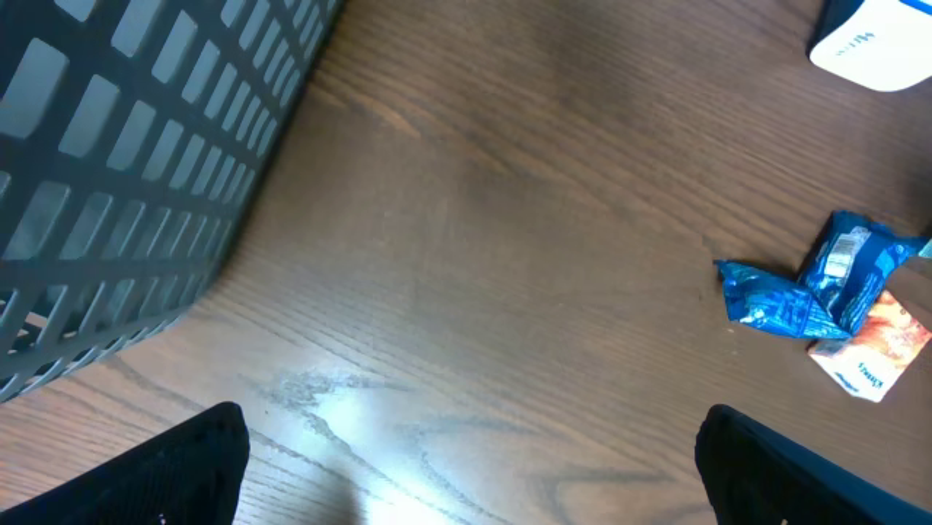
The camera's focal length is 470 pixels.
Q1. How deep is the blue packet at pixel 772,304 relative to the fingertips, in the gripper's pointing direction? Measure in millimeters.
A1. ~233 mm

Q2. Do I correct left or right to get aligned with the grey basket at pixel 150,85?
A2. left

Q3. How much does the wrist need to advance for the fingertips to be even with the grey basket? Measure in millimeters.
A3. ~117 mm

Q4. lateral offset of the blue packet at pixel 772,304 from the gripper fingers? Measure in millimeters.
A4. right by 228 mm

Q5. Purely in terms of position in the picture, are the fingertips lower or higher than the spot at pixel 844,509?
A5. higher

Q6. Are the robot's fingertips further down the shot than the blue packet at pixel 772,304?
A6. yes

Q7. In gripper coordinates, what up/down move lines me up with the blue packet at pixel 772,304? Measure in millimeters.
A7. down by 110 mm

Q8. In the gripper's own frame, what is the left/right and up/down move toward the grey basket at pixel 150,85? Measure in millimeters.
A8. left by 119 mm / up by 55 mm

